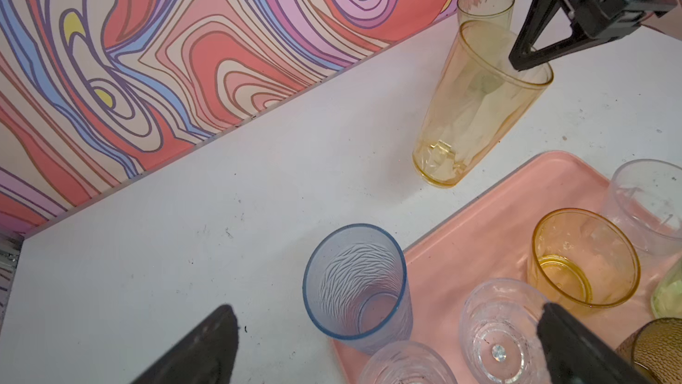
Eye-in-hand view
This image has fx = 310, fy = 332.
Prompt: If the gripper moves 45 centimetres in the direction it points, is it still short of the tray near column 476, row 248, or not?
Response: no

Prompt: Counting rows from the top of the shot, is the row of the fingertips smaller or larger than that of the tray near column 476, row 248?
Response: larger

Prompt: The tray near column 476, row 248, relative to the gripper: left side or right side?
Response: right

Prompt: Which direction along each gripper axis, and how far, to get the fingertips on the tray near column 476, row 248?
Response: right 10.8 centimetres, down 18.6 centimetres, forward 22.4 centimetres

